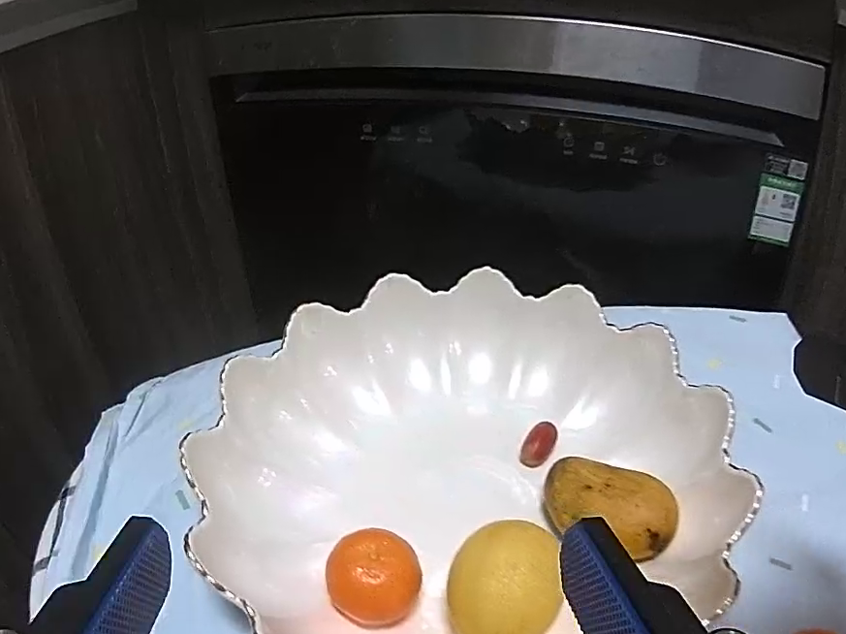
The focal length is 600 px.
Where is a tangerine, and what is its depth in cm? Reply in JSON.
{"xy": [369, 571], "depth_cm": 25.4}
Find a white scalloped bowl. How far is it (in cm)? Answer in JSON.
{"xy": [391, 413], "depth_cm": 36.9}
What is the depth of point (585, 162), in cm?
47.9
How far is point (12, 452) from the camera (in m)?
0.454
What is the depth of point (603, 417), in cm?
34.4
